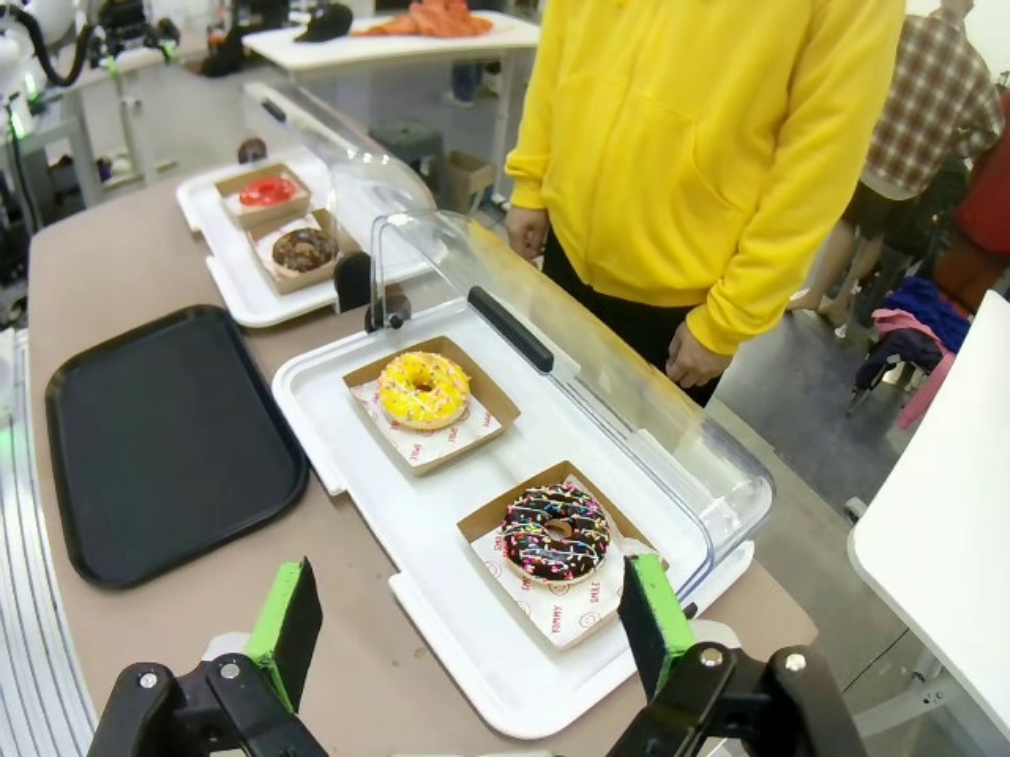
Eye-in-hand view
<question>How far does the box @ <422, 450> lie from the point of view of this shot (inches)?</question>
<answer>The depth is 21.8 inches.</answer>
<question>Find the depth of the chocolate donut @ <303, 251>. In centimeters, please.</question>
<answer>Maybe 73.3 centimeters.</answer>
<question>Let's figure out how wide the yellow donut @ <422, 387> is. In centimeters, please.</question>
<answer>It measures about 9.1 centimeters.</answer>
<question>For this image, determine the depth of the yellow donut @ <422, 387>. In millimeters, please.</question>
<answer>Its depth is about 586 millimeters.</answer>
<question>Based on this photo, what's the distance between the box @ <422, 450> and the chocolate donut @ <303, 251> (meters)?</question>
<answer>Close to 0.362 meters.</answer>
